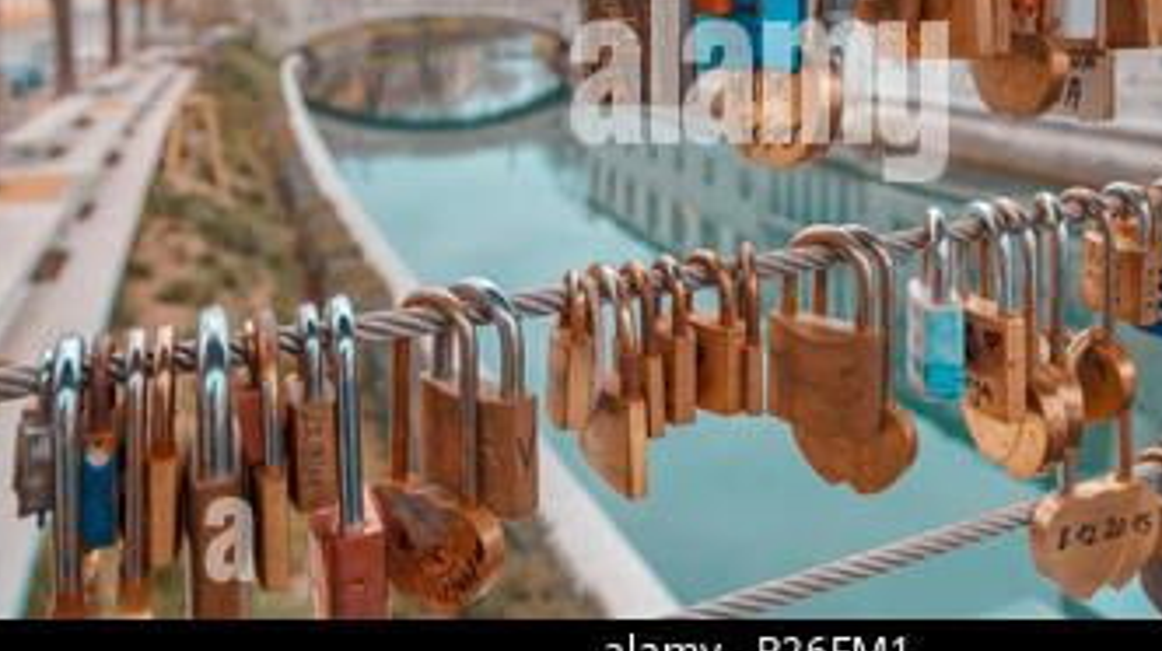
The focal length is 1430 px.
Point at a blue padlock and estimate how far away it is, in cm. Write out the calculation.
Location: (99, 456)
Endpoints: (99, 547), (103, 334)
Size in pixels = √((103 − 99)² + (547 − 334)²) = 213 px
Physical size ≈ 5.5 cm
Depth = focal length × physical size / size in pixels = 1430 × 5.5 / 213 = 36.9 cm
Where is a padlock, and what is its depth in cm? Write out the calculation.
Location: (355, 512)
Endpoints: (341, 295), (351, 617)
Size in pixels = √((351 − 341)² + (617 − 295)²) = 322 px
Physical size ≈ 8.7 cm
Depth = focal length × physical size / size in pixels = 1430 × 8.7 / 322 = 38.6 cm
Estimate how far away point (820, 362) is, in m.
0.46
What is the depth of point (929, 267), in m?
0.49
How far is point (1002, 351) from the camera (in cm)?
48.5
